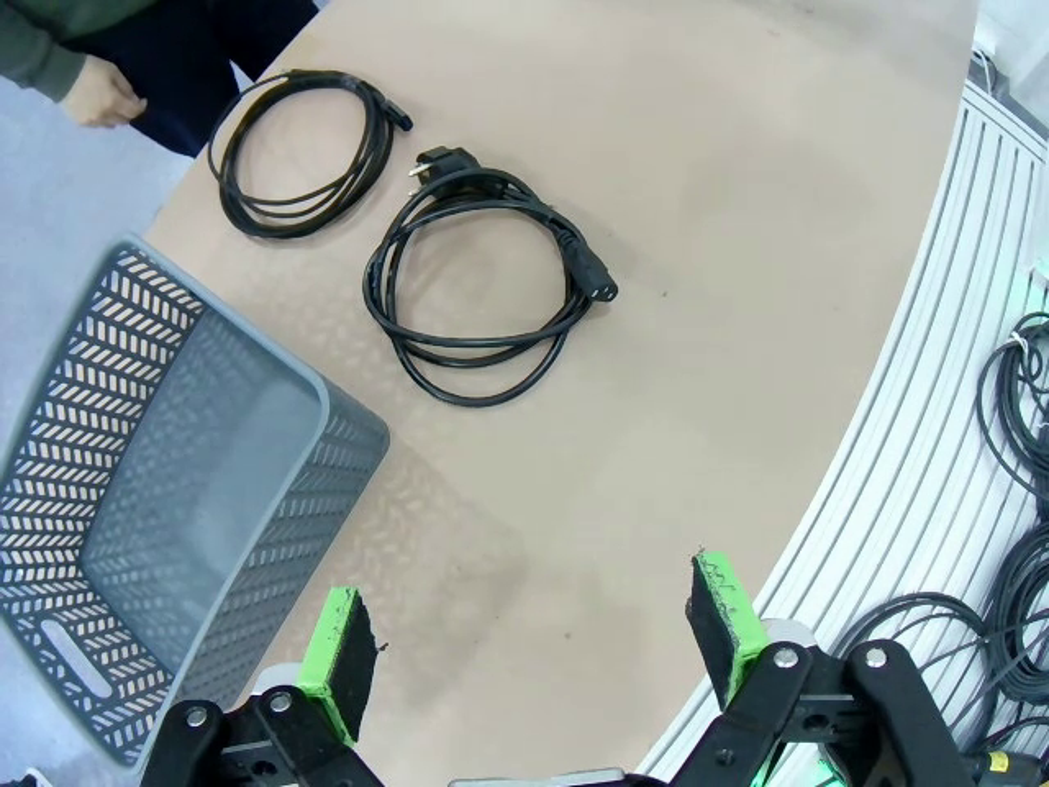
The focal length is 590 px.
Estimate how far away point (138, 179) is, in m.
1.426
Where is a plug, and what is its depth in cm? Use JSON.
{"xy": [587, 271], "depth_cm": 36.9}
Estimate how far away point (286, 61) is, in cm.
47.3
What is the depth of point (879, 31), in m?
0.432
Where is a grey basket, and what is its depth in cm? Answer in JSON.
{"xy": [187, 474], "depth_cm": 42.2}
